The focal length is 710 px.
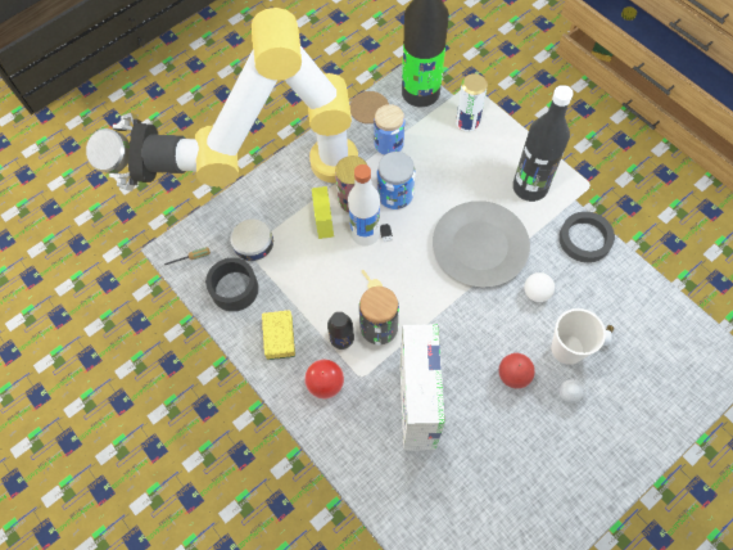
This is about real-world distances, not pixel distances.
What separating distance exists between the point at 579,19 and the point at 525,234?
1.059 metres

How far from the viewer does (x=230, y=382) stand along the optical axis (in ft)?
6.489

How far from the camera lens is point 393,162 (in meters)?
1.418

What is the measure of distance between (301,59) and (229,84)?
4.320 ft

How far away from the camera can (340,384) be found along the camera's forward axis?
4.250 ft

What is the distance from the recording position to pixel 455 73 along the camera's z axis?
95.14 inches

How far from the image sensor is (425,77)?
1519mm

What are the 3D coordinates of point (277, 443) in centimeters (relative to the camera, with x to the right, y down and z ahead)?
(-23.8, 45.4, 190.3)

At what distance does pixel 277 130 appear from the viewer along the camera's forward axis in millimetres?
2335

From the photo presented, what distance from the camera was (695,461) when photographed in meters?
1.864

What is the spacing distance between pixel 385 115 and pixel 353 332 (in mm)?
461

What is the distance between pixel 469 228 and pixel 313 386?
1.530ft

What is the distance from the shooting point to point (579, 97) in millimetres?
2364

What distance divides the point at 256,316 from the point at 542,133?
64.6cm

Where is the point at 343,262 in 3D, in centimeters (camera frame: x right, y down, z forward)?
(-4.7, -2.4, 144.8)

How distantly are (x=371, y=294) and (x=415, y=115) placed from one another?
1.696 feet

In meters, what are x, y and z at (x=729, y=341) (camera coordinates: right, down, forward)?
(0.687, 0.126, 1.363)

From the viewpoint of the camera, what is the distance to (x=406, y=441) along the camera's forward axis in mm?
1215
